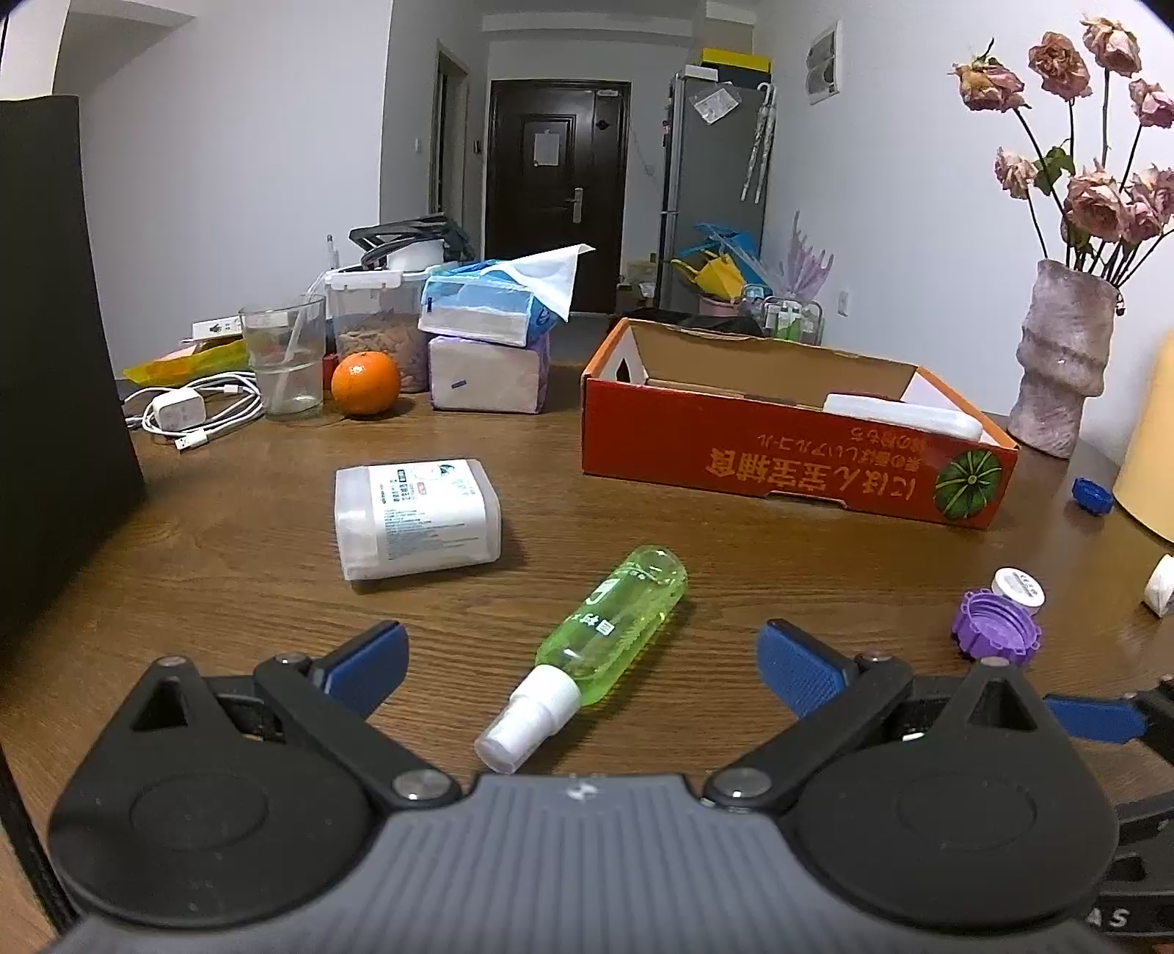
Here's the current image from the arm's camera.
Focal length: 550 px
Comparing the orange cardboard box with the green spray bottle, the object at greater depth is the orange cardboard box.
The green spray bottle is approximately thirty-two millimetres in width.
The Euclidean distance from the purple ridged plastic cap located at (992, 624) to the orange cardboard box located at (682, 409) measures two hundred thirty-two millimetres.
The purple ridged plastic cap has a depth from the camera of two hundred thirty-one millimetres.
